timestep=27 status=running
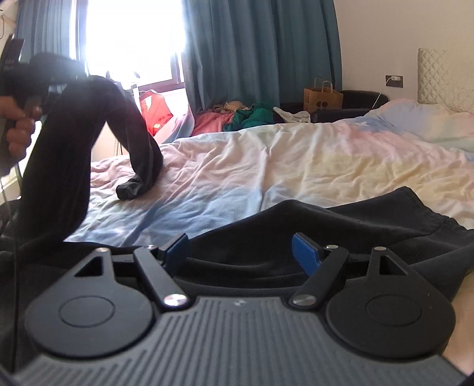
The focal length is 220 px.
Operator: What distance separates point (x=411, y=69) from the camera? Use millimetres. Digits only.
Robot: 998
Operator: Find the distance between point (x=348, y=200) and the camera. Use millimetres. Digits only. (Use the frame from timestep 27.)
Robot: 357
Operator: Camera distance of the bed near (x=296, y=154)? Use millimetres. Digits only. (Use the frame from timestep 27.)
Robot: 564
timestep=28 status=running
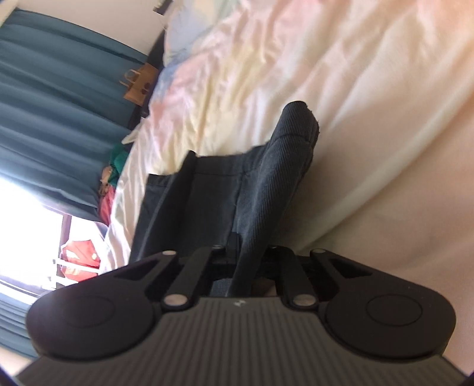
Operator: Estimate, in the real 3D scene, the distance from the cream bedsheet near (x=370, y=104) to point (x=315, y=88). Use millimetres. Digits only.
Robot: 59
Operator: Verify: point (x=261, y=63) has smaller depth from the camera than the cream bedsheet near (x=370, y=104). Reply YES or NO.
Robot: NO.
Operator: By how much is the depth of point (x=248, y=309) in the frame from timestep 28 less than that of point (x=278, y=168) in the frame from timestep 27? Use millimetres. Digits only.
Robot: 436
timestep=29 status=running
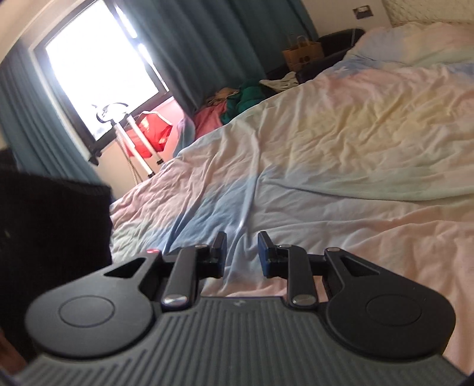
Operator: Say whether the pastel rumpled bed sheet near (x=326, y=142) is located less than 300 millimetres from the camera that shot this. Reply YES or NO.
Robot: NO.
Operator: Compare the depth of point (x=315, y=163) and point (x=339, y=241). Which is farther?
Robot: point (x=315, y=163)
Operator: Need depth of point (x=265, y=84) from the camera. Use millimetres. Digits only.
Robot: 1345
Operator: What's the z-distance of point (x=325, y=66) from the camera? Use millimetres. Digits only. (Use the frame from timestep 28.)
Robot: 166
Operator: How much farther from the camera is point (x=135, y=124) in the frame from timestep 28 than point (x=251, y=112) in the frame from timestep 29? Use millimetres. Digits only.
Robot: 753
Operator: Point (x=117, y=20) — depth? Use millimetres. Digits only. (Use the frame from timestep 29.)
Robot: 1329
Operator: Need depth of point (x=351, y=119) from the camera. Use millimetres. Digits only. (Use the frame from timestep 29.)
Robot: 471
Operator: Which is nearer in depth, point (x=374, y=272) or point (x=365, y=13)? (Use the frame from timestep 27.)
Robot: point (x=374, y=272)
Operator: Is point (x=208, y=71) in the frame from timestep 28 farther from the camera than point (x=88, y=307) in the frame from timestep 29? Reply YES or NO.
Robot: YES.
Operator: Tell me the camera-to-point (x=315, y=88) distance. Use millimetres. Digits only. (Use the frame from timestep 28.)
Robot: 171
